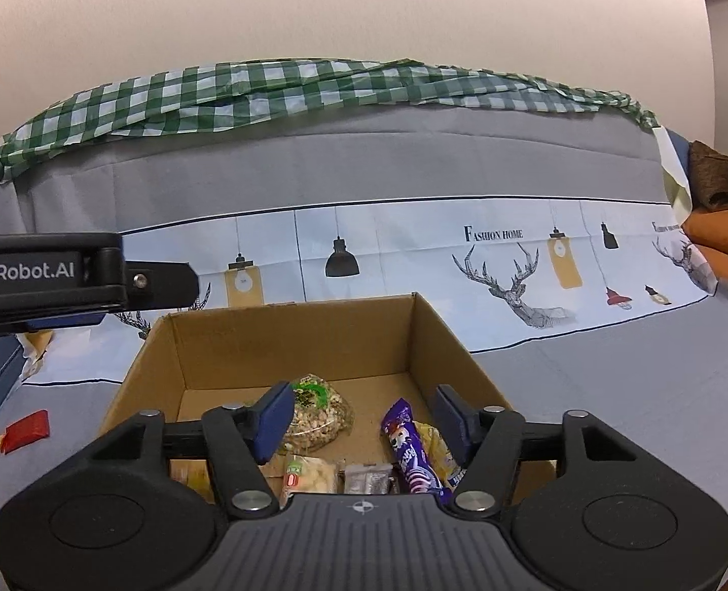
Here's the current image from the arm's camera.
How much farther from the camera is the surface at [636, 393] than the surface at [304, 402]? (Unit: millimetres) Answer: 56 mm
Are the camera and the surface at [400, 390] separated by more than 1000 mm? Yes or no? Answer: no
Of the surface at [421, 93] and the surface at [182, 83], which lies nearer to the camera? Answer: the surface at [182, 83]
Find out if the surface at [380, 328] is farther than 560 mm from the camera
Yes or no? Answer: no
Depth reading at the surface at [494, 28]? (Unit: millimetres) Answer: 725 mm
